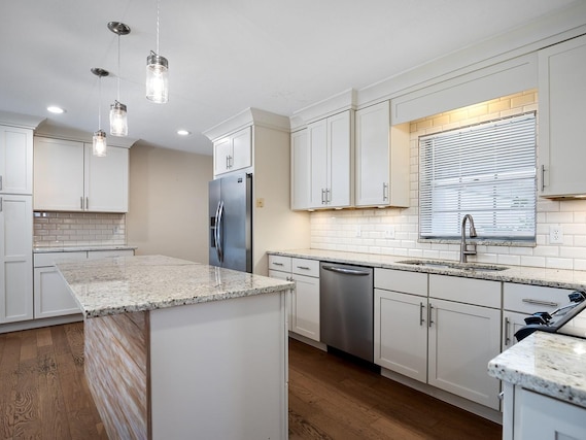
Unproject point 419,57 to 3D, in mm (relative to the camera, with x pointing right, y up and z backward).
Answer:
(923, 1184, -2410)

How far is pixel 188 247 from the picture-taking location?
5.54 metres

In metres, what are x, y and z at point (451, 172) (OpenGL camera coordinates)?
(1.33, 0.40, -2.77)

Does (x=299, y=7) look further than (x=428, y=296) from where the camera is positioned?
No

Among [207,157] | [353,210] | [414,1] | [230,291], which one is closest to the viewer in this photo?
[230,291]

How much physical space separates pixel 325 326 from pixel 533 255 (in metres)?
1.71

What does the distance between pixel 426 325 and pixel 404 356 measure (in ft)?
1.05

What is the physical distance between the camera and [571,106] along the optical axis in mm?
1883

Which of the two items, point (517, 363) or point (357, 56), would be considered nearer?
point (517, 363)

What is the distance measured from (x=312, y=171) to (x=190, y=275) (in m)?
2.07

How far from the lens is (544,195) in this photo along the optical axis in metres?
1.98

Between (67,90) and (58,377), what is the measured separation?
245 centimetres

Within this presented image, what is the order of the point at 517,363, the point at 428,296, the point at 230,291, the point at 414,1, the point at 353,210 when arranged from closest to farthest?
1. the point at 517,363
2. the point at 230,291
3. the point at 414,1
4. the point at 428,296
5. the point at 353,210

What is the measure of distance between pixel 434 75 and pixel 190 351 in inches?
98.7

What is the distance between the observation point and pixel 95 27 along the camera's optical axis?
203 centimetres

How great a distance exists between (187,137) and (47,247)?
223cm

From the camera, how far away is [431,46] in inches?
89.3

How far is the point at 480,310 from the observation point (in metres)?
1.98

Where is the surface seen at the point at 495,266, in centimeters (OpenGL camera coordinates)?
(145, -33, -236)

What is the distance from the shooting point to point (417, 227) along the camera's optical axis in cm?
296

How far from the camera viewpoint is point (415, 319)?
7.61 feet

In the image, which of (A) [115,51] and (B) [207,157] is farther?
(B) [207,157]

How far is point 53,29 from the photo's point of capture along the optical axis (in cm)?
206
